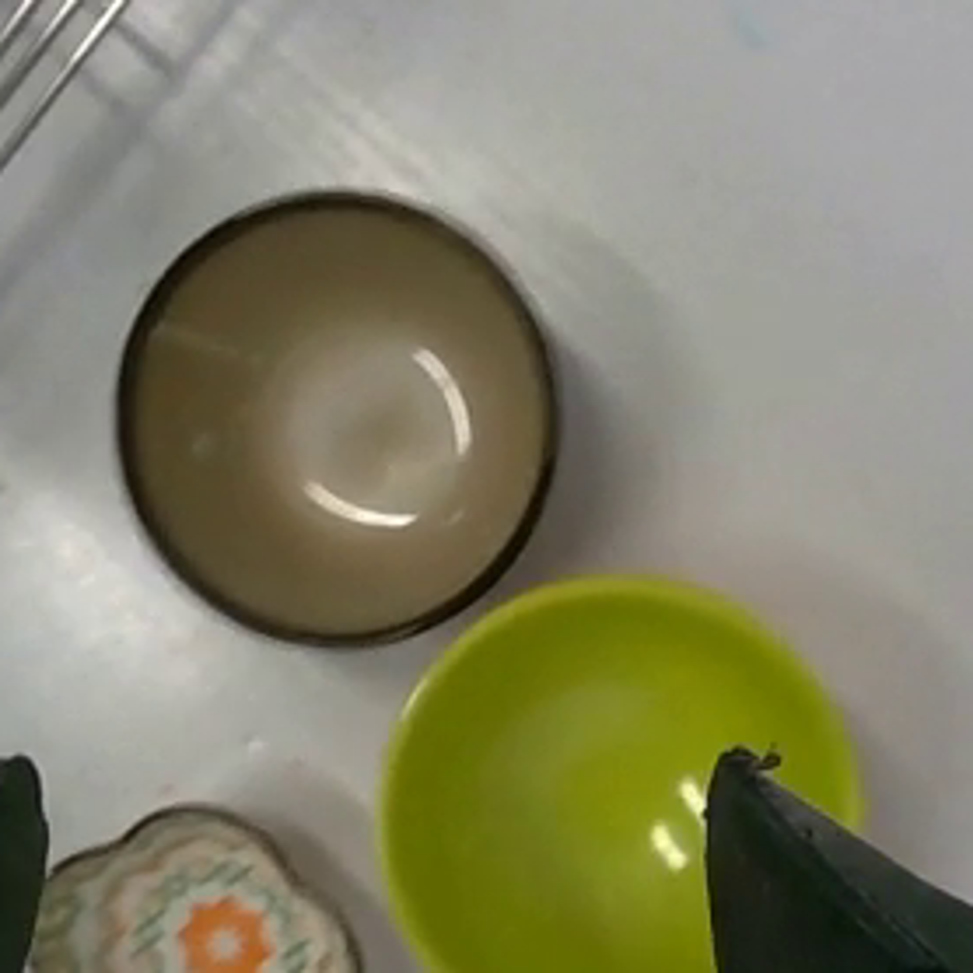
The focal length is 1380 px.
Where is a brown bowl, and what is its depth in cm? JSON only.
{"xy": [337, 404], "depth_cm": 38.5}
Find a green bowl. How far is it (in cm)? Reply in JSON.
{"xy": [554, 743], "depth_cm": 34.6}
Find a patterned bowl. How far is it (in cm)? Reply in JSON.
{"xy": [197, 971], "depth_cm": 41.2}
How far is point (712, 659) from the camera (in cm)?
33.0
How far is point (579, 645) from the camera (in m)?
0.33
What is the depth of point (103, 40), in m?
0.39
